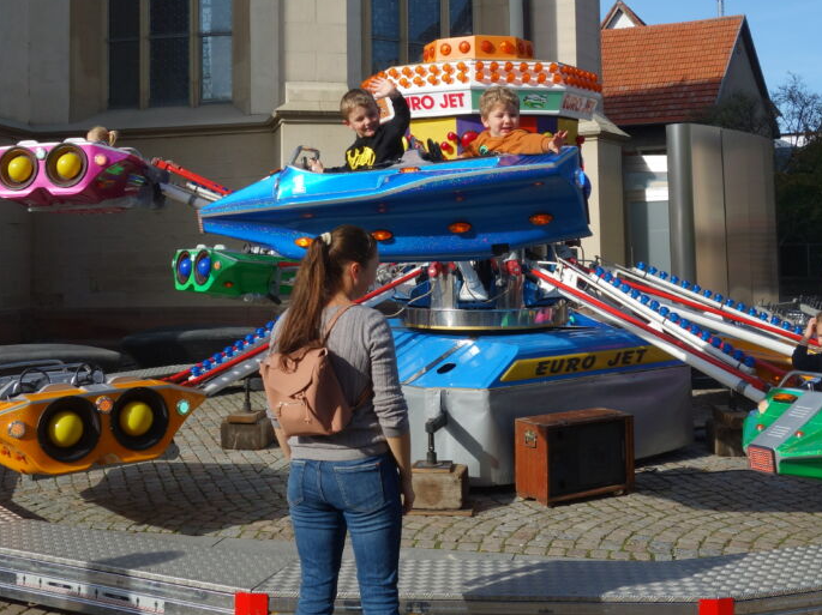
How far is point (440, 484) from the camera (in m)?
6.699
